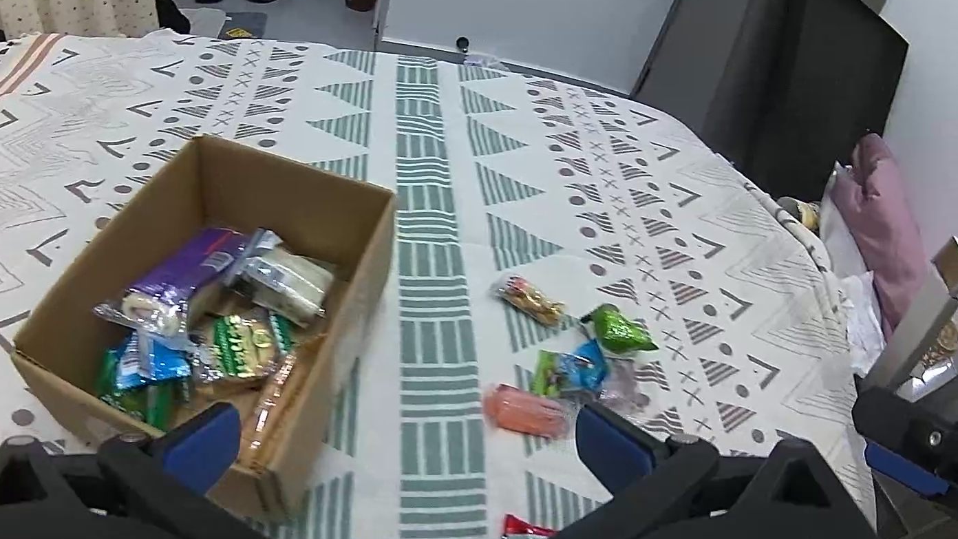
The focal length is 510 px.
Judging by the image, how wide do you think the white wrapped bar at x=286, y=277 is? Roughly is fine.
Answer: 4 centimeters.
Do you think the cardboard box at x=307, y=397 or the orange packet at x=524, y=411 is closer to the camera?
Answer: The cardboard box.
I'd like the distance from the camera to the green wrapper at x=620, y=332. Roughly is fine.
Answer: 37 centimeters.
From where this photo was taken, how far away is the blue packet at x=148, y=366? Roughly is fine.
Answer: 27 centimeters.
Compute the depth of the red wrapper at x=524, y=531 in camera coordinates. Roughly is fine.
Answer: 28 centimeters.
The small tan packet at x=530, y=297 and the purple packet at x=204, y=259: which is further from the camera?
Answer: The small tan packet.
